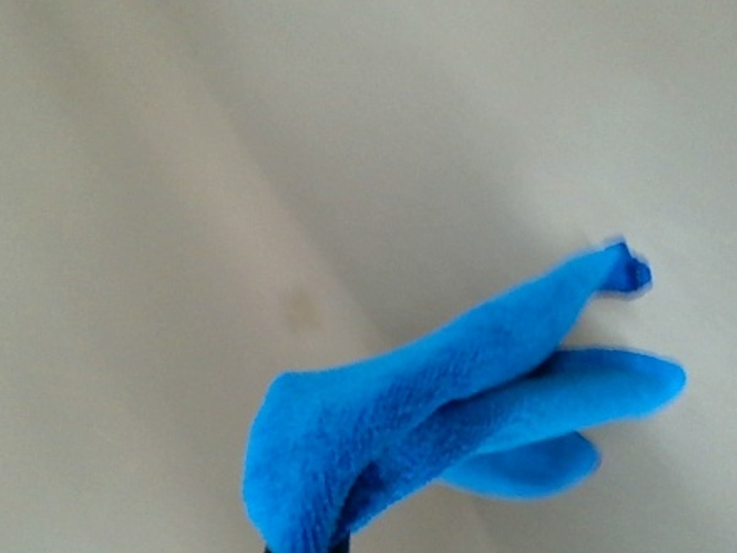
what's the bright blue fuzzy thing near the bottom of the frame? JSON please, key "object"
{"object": "cloth"}
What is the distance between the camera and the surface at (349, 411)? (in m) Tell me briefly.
Its depth is about 0.15 m.
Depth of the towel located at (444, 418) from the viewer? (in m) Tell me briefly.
Around 0.17 m.
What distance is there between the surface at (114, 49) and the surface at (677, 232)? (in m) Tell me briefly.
About 0.41 m apart.
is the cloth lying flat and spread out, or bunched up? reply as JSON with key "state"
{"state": "bunched up"}
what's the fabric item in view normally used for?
A cloth like that is normally used for wiping or drying things.
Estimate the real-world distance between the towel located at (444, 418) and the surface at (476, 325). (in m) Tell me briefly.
Straight line: 0.04 m.
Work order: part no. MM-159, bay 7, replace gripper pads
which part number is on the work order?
The part number on the work order is MM-159.
